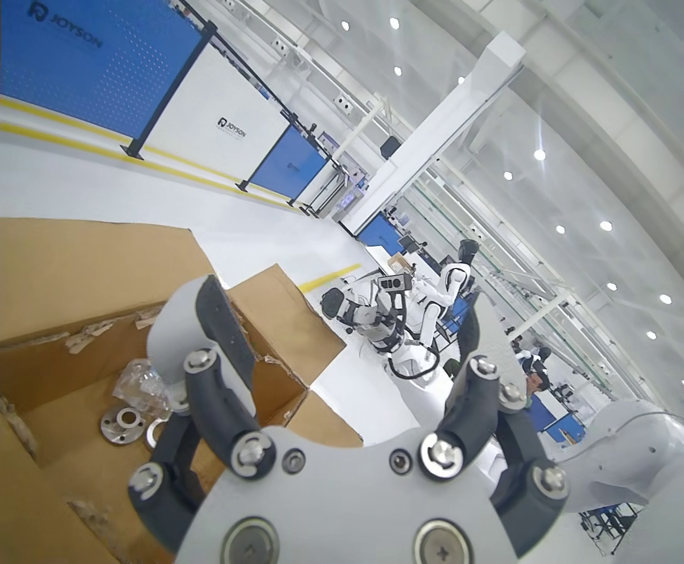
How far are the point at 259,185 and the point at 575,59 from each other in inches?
288.44

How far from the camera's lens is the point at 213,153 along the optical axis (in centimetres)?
257.6

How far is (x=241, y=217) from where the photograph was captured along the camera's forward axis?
2.72m

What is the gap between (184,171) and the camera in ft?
8.04

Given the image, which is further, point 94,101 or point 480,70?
point 480,70

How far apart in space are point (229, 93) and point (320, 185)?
293.0 centimetres

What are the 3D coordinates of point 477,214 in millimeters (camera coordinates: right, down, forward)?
(4484, -2322, 8801)

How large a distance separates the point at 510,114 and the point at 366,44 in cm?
475.9

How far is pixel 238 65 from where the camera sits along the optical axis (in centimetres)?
206.0

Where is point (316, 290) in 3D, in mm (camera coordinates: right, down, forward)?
(-355, 95, 2865)

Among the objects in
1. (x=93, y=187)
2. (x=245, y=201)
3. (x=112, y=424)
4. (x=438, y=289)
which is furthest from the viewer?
(x=245, y=201)

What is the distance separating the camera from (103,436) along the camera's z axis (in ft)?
1.02

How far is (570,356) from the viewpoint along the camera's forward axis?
7.79 meters

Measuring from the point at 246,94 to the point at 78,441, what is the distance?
288.1 centimetres

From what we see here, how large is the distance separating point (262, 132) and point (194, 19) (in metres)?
1.20

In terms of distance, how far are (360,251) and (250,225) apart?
12.870 feet

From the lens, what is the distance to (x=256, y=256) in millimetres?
2358

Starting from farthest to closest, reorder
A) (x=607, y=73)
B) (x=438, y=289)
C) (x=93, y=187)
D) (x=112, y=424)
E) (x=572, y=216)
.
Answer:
(x=572, y=216) > (x=607, y=73) > (x=438, y=289) > (x=93, y=187) > (x=112, y=424)

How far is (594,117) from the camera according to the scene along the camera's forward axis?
497.9 cm

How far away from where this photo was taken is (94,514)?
25.4 centimetres

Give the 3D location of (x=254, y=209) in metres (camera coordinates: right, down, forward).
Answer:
(-1.192, -0.912, 3.192)

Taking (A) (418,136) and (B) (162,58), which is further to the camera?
(A) (418,136)
